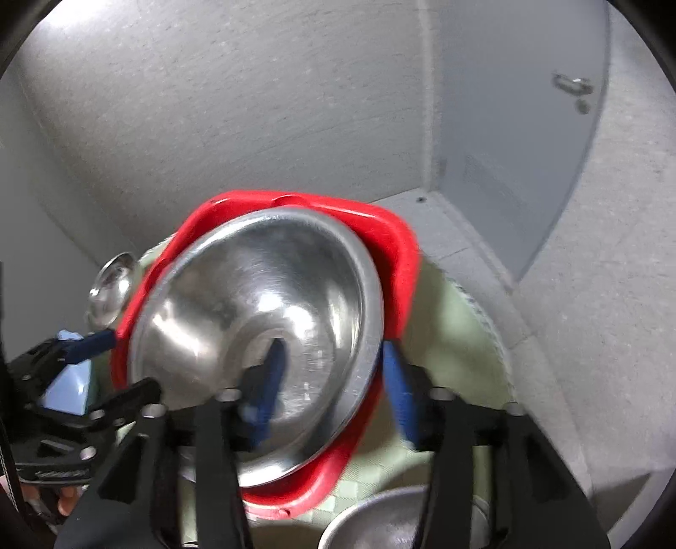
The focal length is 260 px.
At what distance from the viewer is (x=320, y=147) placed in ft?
4.04

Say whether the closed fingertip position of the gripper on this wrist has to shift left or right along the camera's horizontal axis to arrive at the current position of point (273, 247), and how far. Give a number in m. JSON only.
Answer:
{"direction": "left", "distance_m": 0.048}

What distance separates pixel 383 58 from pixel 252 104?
2.102 ft

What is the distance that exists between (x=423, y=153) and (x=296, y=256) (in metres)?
1.54

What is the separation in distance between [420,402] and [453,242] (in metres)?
1.41

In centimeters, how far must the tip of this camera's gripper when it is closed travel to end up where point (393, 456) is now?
10.5

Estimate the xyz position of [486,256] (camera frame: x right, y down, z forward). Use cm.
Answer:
(79.3, -11.6, 121.1)

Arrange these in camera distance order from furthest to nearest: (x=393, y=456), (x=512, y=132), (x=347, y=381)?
(x=512, y=132) > (x=393, y=456) > (x=347, y=381)

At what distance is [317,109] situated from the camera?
104.8 centimetres

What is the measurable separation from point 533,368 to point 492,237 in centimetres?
67.5

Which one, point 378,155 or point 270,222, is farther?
point 378,155

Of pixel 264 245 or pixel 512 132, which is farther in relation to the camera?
pixel 512 132

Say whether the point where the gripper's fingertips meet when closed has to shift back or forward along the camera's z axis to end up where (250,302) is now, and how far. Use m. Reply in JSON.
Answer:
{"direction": "forward", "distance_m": 0.083}

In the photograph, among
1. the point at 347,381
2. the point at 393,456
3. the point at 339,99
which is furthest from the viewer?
the point at 339,99

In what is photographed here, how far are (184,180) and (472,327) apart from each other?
54.04 inches

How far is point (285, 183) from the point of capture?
1.35m

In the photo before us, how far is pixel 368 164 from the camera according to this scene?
1.40 m

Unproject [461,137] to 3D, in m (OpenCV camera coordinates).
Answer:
(0.626, -0.703, 1.064)

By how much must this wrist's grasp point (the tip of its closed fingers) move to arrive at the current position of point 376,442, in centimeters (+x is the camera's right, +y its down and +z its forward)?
(2.9, 8.4, 3.7)

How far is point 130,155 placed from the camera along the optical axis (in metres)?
0.86

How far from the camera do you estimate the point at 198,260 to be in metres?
0.20

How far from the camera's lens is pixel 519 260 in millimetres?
982

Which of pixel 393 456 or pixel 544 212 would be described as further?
pixel 544 212

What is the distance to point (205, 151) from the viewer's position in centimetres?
103.4

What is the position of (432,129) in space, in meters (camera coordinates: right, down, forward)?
(0.552, -0.848, 1.242)

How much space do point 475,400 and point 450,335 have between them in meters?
0.06

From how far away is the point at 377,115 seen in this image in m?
1.15
